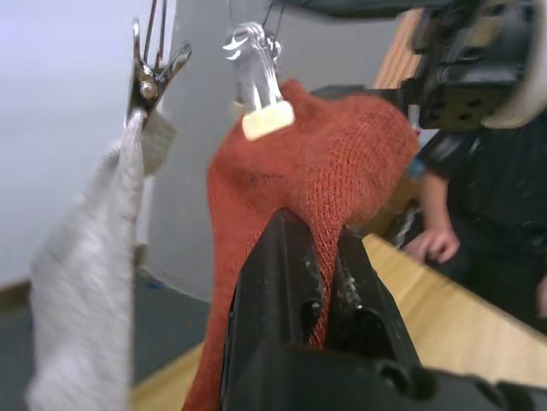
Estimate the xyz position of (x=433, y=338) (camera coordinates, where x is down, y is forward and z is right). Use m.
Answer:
(0.163, 0.406, 0.199)

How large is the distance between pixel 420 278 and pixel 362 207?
0.48 meters

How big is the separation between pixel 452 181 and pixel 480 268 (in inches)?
9.68

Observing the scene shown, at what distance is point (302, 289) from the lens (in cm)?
6.2

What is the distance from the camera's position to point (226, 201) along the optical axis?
0.418ft

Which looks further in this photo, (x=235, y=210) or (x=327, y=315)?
(x=235, y=210)

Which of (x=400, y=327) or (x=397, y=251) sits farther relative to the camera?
(x=397, y=251)

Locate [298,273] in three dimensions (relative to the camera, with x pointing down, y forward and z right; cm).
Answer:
(1.3, 6.5, 0.5)

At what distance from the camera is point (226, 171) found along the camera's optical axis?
5.32 inches

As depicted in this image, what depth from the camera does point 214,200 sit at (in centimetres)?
13.2

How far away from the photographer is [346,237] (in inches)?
2.95

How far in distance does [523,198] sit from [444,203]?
184mm

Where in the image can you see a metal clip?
(258,96)

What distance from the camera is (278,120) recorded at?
5.36 inches

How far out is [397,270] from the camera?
523 mm

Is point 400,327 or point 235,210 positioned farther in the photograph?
point 235,210

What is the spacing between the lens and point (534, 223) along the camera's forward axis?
835 millimetres

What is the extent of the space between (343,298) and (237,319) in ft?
0.07
